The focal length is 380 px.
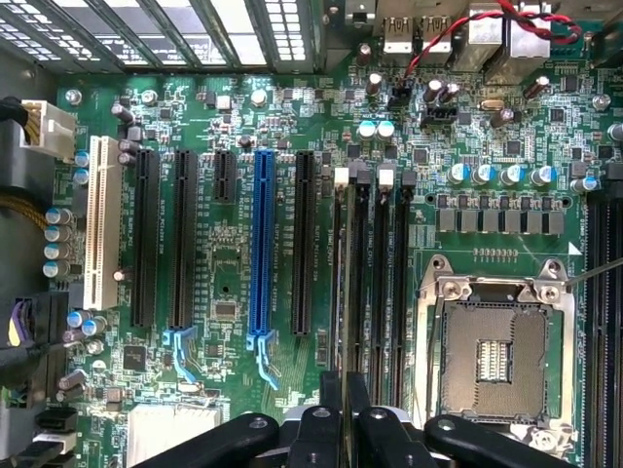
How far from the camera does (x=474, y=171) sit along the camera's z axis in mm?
191

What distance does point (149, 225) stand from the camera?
0.641 feet

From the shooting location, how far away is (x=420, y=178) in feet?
0.63

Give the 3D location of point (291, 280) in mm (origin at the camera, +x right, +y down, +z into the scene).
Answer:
(-10, 21, 195)

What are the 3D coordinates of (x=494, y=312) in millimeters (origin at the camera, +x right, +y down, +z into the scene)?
(91, 36, 188)

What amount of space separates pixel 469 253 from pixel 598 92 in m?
0.10

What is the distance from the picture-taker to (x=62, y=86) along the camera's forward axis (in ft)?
0.67

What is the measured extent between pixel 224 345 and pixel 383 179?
0.12 metres

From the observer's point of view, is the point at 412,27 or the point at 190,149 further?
the point at 190,149

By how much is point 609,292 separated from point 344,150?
0.484 feet

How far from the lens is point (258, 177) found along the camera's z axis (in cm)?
18.9

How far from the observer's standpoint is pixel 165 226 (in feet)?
0.66

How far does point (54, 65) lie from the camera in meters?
0.20

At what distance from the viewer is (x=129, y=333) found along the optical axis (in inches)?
7.89

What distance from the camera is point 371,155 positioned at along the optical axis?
19.5 cm

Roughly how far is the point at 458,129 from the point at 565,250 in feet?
0.26

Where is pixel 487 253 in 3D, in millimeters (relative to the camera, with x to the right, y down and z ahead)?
(88, 7, 190)

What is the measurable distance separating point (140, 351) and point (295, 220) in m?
0.11

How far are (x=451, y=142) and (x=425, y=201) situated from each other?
0.03m
